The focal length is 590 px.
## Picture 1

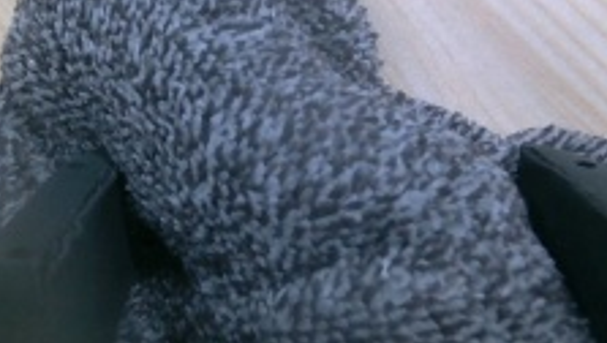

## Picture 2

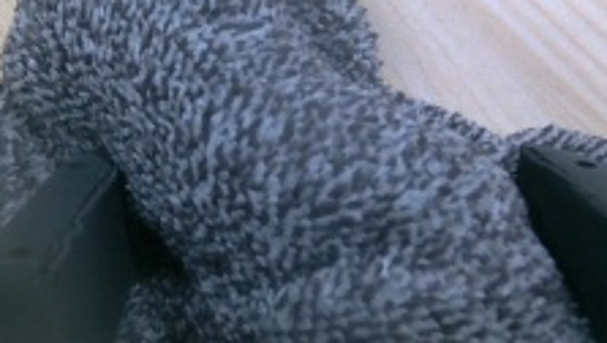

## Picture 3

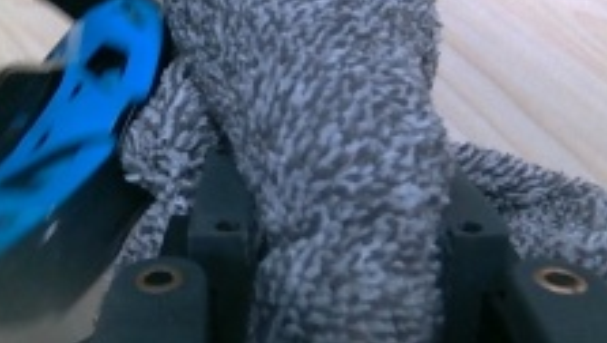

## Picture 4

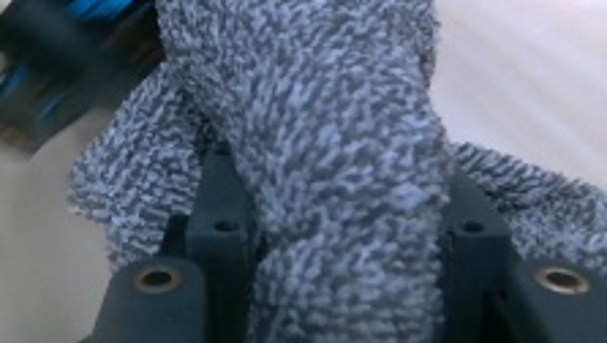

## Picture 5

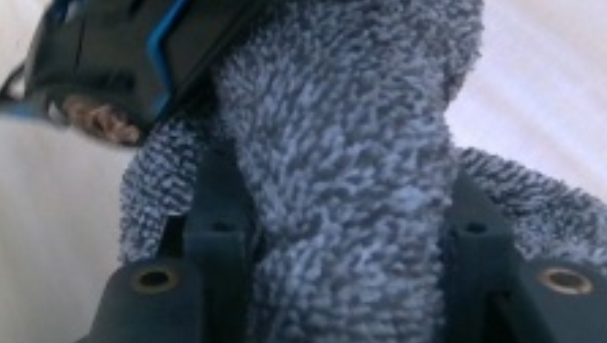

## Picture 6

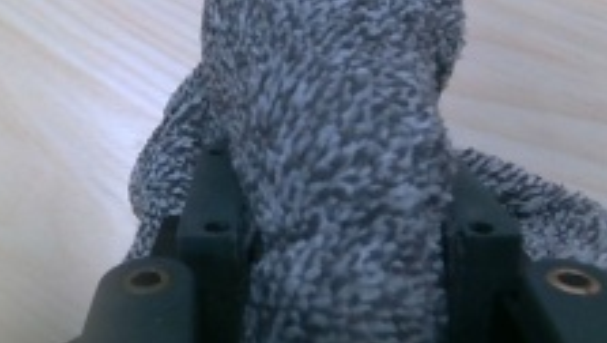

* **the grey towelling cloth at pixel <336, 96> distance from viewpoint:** 78 mm
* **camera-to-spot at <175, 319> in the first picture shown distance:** 85 mm
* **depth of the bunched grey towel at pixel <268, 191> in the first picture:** 78 mm
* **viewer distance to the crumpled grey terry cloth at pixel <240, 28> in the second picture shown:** 87 mm
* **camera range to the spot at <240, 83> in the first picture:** 82 mm
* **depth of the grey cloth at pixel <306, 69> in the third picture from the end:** 82 mm
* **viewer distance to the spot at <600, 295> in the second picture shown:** 77 mm
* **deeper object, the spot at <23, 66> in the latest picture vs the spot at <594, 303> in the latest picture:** The spot at <23, 66> in the latest picture
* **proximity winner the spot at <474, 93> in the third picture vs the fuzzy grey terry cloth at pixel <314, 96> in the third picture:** The fuzzy grey terry cloth at pixel <314, 96> in the third picture
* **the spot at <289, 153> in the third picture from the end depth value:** 79 mm
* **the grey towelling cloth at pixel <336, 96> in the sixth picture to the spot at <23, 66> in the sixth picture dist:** 185 mm
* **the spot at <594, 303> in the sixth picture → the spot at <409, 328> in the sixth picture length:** 21 mm
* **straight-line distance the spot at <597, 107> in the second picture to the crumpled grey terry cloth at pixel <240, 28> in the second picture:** 81 mm
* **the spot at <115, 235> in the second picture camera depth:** 83 mm
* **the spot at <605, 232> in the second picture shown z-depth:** 76 mm
